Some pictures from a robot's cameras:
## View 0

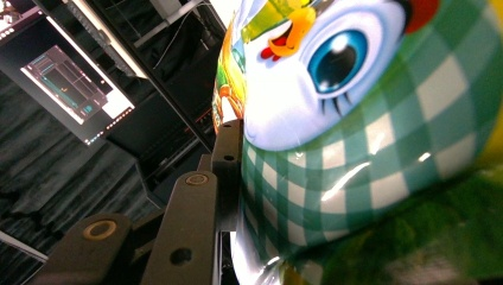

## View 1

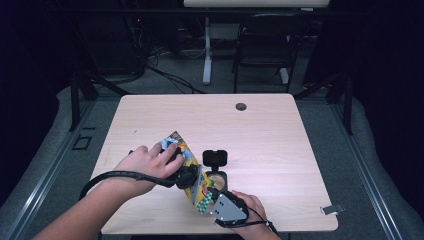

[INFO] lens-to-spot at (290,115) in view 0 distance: 7.1 cm
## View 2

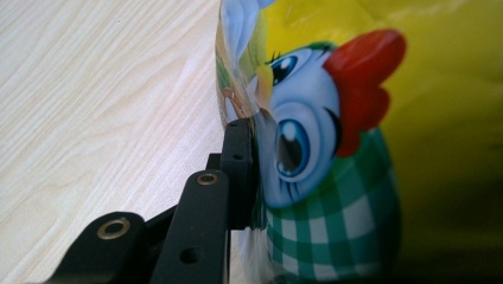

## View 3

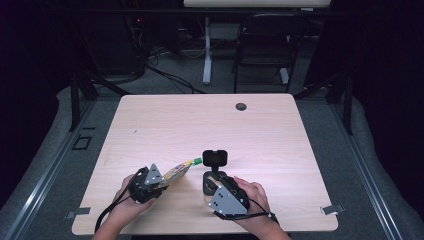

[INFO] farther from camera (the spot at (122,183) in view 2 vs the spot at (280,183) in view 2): the spot at (122,183) in view 2
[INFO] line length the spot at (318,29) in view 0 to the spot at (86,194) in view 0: 245.4 cm
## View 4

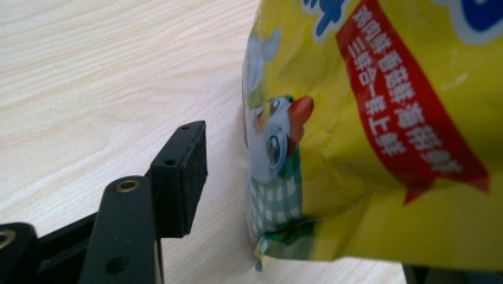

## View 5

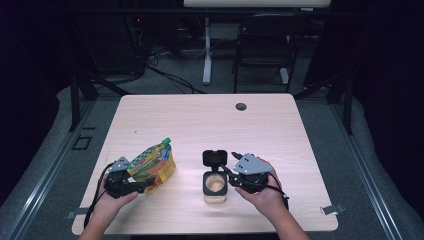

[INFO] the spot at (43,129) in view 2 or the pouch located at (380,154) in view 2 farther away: the spot at (43,129) in view 2
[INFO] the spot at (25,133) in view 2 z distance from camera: 17.7 cm
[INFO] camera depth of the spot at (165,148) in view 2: 15.5 cm
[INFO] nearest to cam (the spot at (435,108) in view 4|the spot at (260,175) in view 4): the spot at (435,108) in view 4
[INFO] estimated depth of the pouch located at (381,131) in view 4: 4.3 cm
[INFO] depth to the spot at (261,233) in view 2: 7.8 cm
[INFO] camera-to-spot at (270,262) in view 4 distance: 13.8 cm
